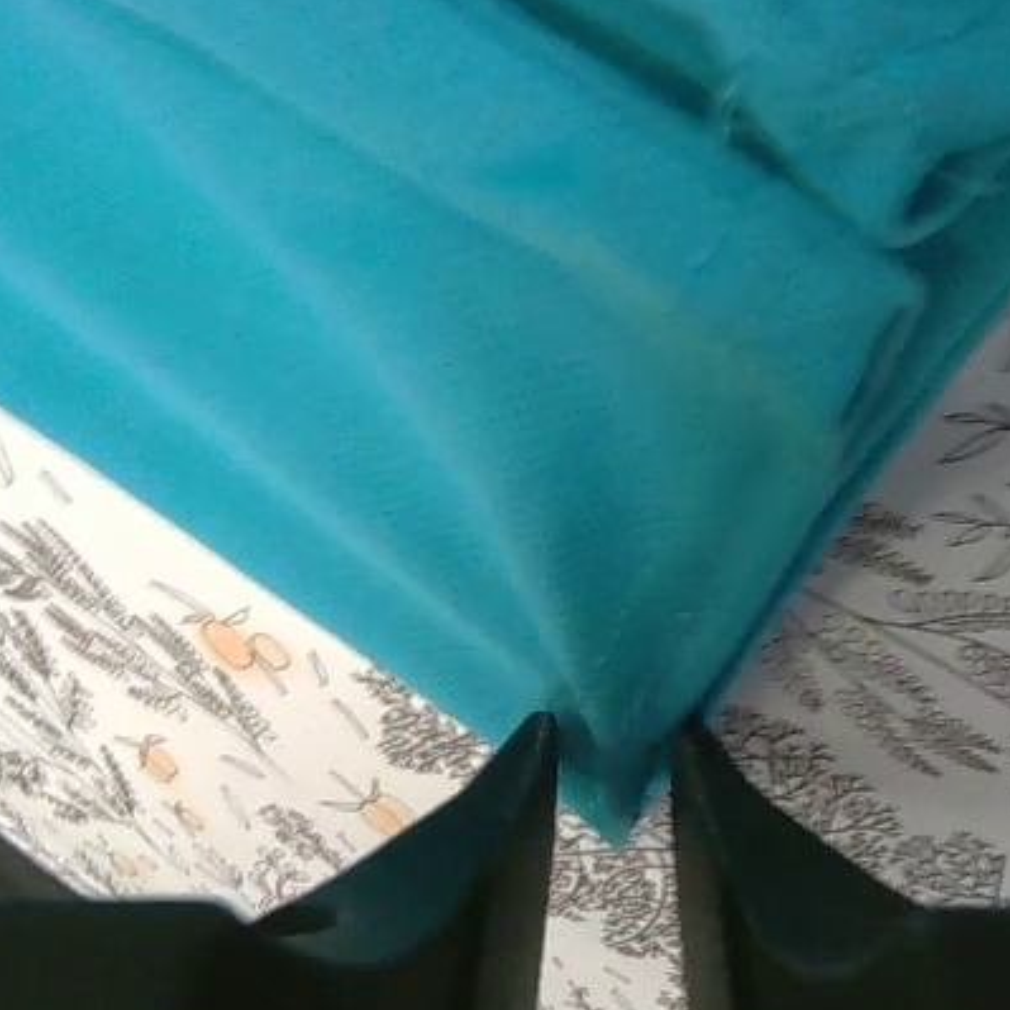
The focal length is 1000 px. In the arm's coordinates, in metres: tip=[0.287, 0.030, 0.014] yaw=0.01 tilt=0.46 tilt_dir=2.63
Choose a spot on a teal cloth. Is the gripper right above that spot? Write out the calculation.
Teal cloth: at (515, 315)
Going straight down, the gripper lands at: (611, 731)
Offset right in the picture ≈ -0.013 m
Offset up in the picture ≈ 0.062 m
Picture right, in the arm's axes = (cos(yaw), sin(yaw)) = (cos(0.01), sin(0.01)) = (1.000, 0.010)
Picture up, in the arm's axes = (-sin(yaw), cos(yaw)) = (-0.010, 1.000)
Move = offset right * picture right + offset up * picture up = -0.013 * (1.000, 0.010) + 0.062 * (-0.010, 1.000) = (-0.014, 0.062) m
New position = tip + move = (0.287, 0.030) + (-0.014, 0.062) = (0.273, 0.092) m
Length of the move = sqrt((-0.014)^2 + 0.062^2) = 0.064 m
Lined up (within 0.02 m)? 0.064 >= 0.02, so no
